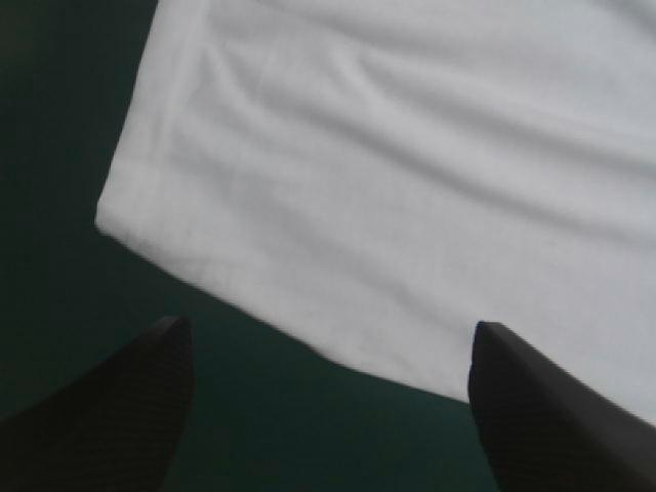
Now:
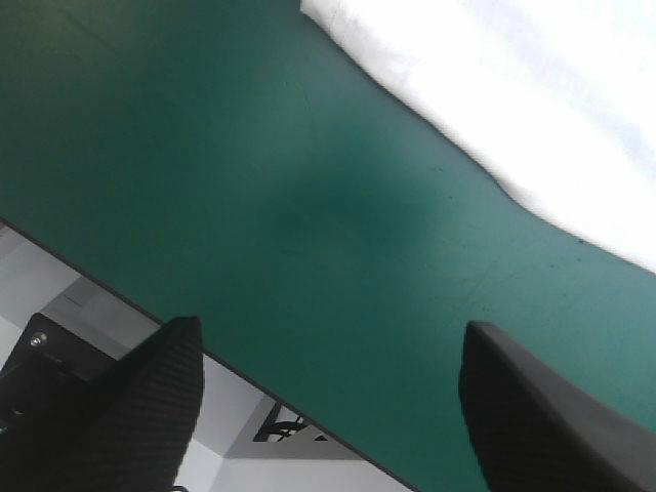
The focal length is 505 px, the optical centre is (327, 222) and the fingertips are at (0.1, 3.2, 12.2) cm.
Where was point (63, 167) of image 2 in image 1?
out of view
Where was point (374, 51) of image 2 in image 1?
[168, 259]
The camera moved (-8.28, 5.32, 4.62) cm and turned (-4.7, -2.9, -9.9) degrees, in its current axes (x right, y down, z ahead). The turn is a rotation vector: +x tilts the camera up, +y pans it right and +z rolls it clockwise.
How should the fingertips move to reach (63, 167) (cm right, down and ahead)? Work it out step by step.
Same point in image 1: out of view, so can't triangulate
Depth ≈ 22.5 cm
Right of the camera ≈ -11.6 cm
Down from the camera ≈ -2.4 cm
Offset = (right, down, depth) - fingertips = (-11.6, -2.4, 22.5) - (0.1, 3.2, 12.2) = (-11.7, -5.6, 10.3) cm
Is that point where the fingertips would close? no
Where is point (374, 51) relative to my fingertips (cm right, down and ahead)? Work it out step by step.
Same point in image 1: (168, 259)
Lens distortion: small
Corrected for the turn = (168, 259) rotated by (4.7, 2.9, 9.9) degrees = (195, 192)
Shift in x = 195 - 374 = -179 px
Pixels from centre = 195 - 327 = -132 px
Depth = (focal length * move right - pixels from centre * move ahead) / shift = (505 * (-8.28) - (-132) * 4.62) / (-179) = (-4181.4 - (-609.84)) / (-179) = -3571.56 / (-179) = 20.0 cm
Right of the camera = (x - centre x) * depth / focal length = (374 - 327) * 20.0 / 505 = 1.9 cm
Down from the camera = (y - centre y) * depth / focal length = (51 - 222) * 20.0 / 505 = -6.8 cm
Offset = (right, down, depth) - fingertips = (1.9, -6.8, 20.0) - (0.1, 3.2, 12.2) = (1.8, -10.0, 7.8) cm
Is that point where the fingertips would close? no
